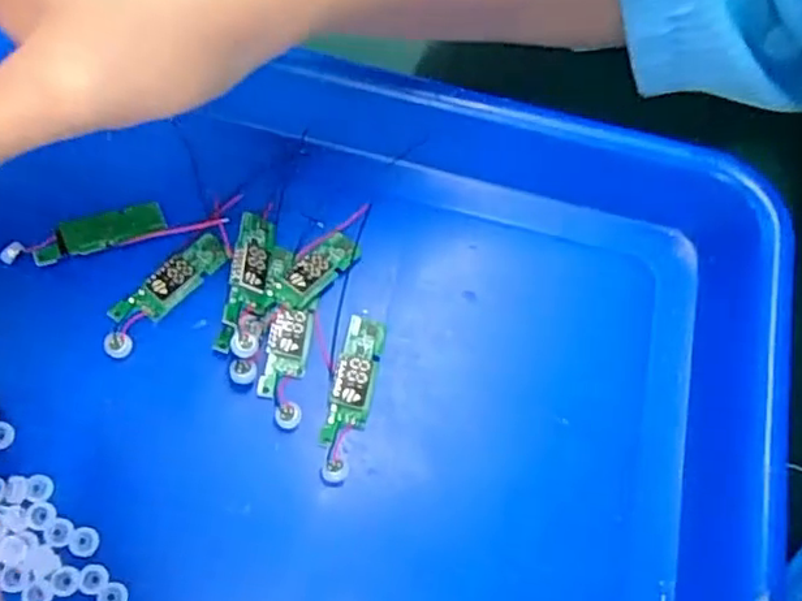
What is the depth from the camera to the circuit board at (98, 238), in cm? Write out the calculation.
Opposite edges: (29, 252), (164, 217)
Physical size across the view ≈ 4.6 cm
Size in the image = √((164 − 29)² + (252 − 217)²) = 139 px
Focal length ≈ 740 px
Distance = focal length × physical size ÷ size in the image = 740 × 4.6 ÷ 139 = 24.5 cm
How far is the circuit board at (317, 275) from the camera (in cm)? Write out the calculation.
Opposite edges: (347, 235), (281, 301)
Physical size across the view ≈ 3.1 cm
Size in the image = √((347 − 281)² + (301 − 235)²) = 93 px
Distance = focal length × physical size ÷ size in the image = 740 × 3.1 ÷ 93 = 24.7 cm
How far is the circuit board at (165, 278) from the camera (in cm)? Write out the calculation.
Opposite edges: (119, 323), (218, 237)
Physical size across the view ≈ 4.3 cm
Size in the image = √((218 − 119)² + (323 − 237)²) = 131 px
Distance = focal length × physical size ÷ size in the image = 740 × 4.3 ÷ 131 = 24.3 cm
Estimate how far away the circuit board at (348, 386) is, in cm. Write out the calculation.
Opposite edges: (358, 314), (328, 443)
Physical size across the view ≈ 4.1 cm
Size in the image = √((358 − 328)² + (443 − 314)²) = 132 px
Distance = focal length × physical size ÷ size in the image = 740 × 4.1 ÷ 132 = 23.0 cm
